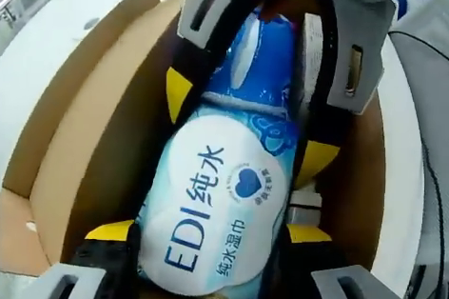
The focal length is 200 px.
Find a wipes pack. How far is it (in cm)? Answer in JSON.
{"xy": [211, 214], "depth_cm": 10.3}
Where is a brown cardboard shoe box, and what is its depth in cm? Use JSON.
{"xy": [83, 151], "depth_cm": 10.6}
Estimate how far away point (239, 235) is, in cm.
9.9
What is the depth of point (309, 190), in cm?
13.4
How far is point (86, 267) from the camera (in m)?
0.059
